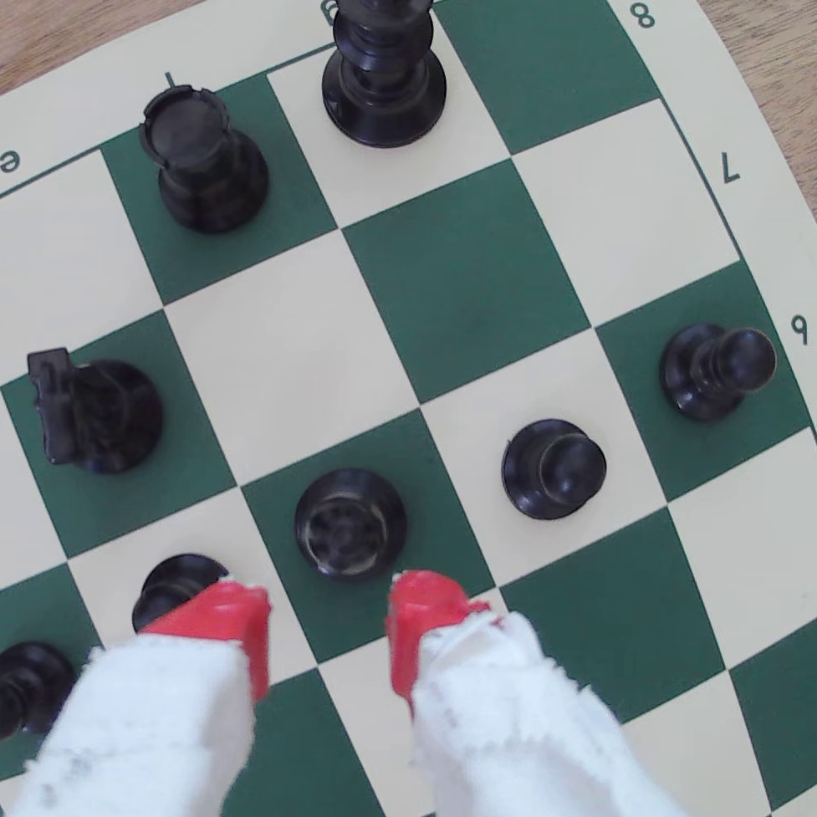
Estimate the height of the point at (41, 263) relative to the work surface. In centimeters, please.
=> 0.0
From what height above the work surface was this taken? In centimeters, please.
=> 19.2
